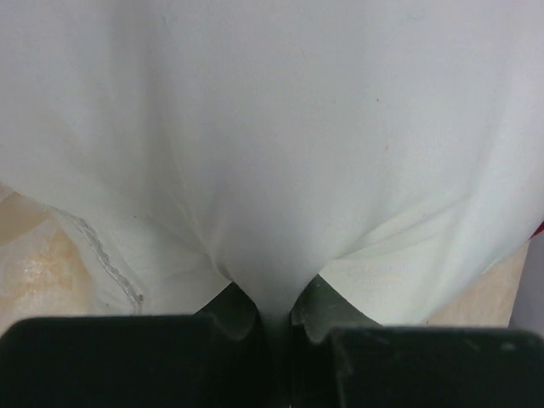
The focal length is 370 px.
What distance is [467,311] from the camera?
59.3 centimetres

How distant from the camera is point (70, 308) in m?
0.262

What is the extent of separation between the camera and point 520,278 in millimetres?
734

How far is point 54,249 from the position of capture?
0.249m

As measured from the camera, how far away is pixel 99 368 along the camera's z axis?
0.032 m

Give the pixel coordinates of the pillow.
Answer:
(271, 127)

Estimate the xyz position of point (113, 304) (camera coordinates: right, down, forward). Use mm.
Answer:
(-107, 68, 250)

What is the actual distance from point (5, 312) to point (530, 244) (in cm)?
84.2

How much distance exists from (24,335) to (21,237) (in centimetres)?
24.4

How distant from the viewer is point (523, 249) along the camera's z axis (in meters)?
0.664

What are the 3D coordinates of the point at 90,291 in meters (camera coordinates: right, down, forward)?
(-0.130, 0.063, 0.264)

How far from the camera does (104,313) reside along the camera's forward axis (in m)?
0.262

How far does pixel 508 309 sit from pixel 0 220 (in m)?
0.794

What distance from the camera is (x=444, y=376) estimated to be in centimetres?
3.0
